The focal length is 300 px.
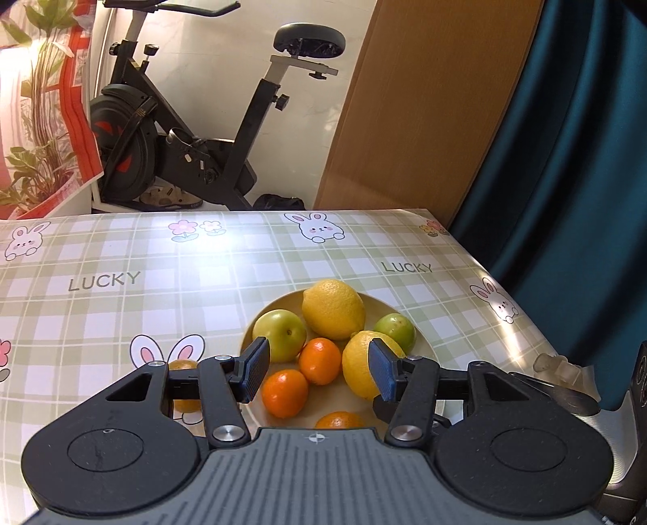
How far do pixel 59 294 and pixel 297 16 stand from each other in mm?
1145

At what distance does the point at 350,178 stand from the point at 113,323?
52.3cm

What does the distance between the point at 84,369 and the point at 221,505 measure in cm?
25.6

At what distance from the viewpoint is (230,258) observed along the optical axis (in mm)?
359

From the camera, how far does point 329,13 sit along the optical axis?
799mm

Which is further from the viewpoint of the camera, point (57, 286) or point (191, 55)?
point (191, 55)

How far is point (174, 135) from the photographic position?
0.689 metres

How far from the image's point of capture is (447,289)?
41.7 cm

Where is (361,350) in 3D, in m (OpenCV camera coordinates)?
(0.036, 0.063, 0.238)

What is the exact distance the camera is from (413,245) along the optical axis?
1.600 feet

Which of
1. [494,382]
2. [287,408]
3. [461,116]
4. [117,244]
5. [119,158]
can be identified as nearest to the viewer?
[494,382]

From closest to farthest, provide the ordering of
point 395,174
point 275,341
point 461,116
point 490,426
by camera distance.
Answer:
point 490,426 → point 275,341 → point 461,116 → point 395,174

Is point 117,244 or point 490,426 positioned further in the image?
point 117,244

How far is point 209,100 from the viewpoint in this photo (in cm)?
107.3

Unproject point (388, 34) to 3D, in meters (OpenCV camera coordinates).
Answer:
(0.129, -0.429, 0.408)

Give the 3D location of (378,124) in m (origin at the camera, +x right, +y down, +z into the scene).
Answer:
(0.119, -0.288, 0.526)

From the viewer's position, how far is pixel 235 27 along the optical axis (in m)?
0.852

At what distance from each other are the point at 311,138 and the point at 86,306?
1215mm

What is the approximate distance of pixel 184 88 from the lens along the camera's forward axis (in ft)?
3.339

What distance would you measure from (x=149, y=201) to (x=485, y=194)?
120.2 centimetres

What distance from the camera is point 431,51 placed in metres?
0.413

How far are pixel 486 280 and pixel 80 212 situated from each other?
128.3 cm

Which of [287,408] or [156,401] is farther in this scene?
[287,408]
